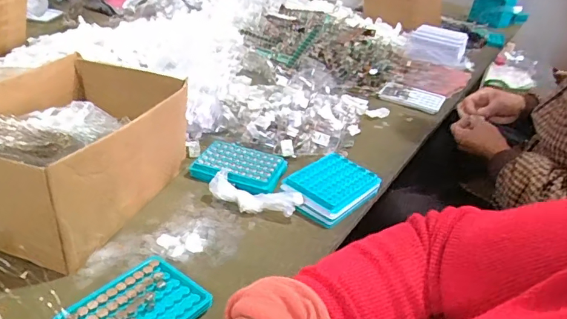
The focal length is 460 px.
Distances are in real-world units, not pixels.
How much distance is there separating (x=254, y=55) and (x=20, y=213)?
28.13 inches

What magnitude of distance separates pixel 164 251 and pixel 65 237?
11.6 cm

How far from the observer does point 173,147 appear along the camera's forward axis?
66.6 cm

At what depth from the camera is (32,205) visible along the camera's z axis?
0.450 metres

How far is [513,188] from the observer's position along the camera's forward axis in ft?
2.619

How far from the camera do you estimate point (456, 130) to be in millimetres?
952

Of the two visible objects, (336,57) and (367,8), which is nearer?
(336,57)

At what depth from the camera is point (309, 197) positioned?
0.627 meters

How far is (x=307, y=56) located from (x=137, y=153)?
590 mm

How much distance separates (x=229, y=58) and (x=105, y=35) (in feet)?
1.001

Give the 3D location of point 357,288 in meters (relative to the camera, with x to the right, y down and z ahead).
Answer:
(0.055, 0.096, 0.337)

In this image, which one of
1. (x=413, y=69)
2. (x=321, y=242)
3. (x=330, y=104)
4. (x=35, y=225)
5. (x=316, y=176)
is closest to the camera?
(x=35, y=225)

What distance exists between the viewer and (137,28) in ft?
3.700

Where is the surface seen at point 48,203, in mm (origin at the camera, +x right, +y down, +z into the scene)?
(-237, 44, 443)

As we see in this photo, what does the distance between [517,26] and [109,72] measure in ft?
5.552

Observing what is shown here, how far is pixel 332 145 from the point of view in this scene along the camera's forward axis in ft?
2.455

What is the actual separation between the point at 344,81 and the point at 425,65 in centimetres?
28.8

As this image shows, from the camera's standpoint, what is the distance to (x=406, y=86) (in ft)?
3.561

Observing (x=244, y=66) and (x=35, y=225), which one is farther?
(x=244, y=66)

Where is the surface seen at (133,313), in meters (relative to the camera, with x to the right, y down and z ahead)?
(-0.150, 0.154, 0.437)

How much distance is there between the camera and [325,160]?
0.707 meters

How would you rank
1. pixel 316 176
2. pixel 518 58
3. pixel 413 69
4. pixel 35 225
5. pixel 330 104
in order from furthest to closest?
1. pixel 518 58
2. pixel 413 69
3. pixel 330 104
4. pixel 316 176
5. pixel 35 225

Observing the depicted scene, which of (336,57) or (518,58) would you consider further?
(518,58)
